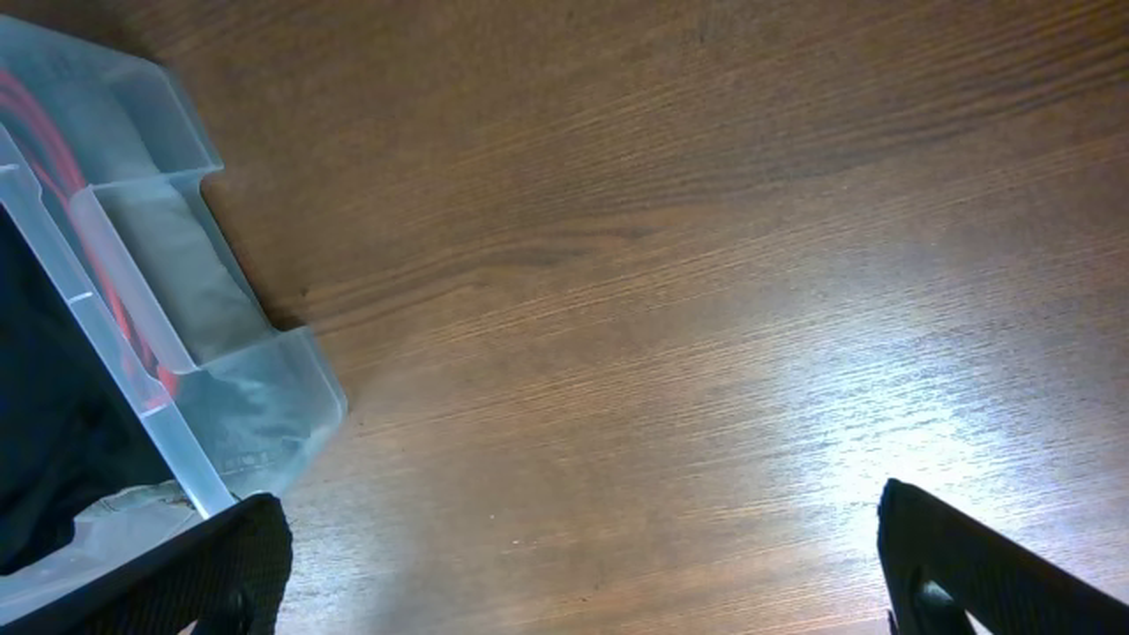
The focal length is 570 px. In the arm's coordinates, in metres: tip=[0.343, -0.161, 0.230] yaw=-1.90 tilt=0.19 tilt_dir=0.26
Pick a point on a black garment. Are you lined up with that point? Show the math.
Black garment: at (80, 455)
Spot straight below the gripper: (607, 264)
Error right in the picture ≈ -0.285 m
Error up in the picture ≈ -0.100 m
Picture right, in the arm's axes = (cos(yaw), sin(yaw)) = (cos(-1.90), sin(-1.90)) = (-0.323, -0.946)
Picture up, in the arm's axes = (-sin(yaw), cos(yaw)) = (0.946, -0.323)
Move = error right × picture right + error up × picture up = -0.285 × (-0.323, -0.946) + (-0.100) × (0.946, -0.323) = (-0.003, 0.302) m
Target = tip + move = (0.343, -0.161) + (-0.003, 0.302) = (0.340, 0.141) m
Distance to move = √((-0.003)² + 0.302²) = 0.302 m
Lined up (within 0.02 m)? 0.302 ≥ 0.02, so no
